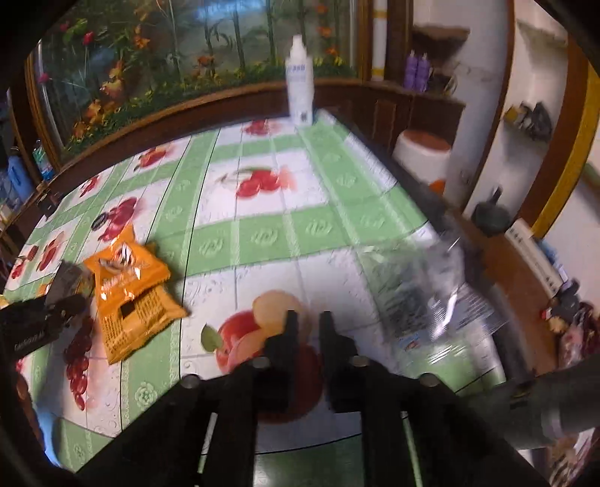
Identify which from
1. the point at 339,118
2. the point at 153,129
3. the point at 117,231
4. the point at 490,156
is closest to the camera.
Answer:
the point at 117,231

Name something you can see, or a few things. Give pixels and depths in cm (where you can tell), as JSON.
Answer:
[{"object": "clear plastic packet", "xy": [424, 296]}, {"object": "orange packets", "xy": [128, 285], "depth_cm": 13.1}, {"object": "white stool", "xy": [424, 154], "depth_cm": 81.1}]

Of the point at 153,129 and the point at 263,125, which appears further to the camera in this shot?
the point at 153,129

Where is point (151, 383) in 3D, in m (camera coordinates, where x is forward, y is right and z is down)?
(0.118, -0.109, 0.089)

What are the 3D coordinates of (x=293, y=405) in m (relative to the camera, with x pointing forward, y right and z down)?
(0.115, -0.007, 0.086)

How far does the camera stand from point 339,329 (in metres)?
0.14

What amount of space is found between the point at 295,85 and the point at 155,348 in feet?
1.31

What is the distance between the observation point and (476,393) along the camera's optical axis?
10.4cm

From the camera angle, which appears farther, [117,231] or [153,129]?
[153,129]

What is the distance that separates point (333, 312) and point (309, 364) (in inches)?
1.57

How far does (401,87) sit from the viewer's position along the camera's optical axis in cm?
88.5

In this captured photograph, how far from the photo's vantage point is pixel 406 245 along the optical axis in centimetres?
18.7

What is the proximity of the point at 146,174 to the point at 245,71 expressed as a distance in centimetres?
88.1

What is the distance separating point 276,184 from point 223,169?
3.52 inches

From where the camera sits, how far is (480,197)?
0.90 m

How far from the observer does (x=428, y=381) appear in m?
0.06

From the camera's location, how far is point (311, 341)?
141mm

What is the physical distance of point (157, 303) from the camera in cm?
13.9
